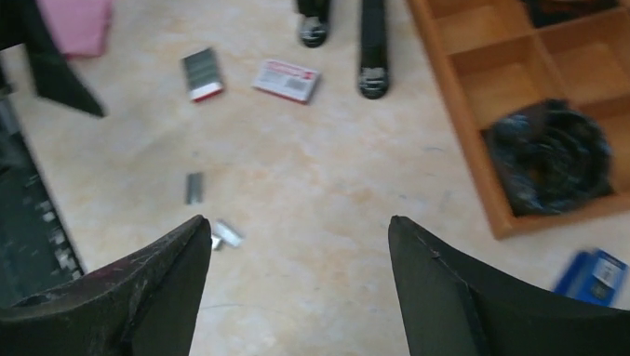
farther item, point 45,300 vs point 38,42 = Point 38,42.
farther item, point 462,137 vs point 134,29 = Point 134,29.
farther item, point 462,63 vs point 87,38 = Point 87,38.
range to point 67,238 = 0.444 m.
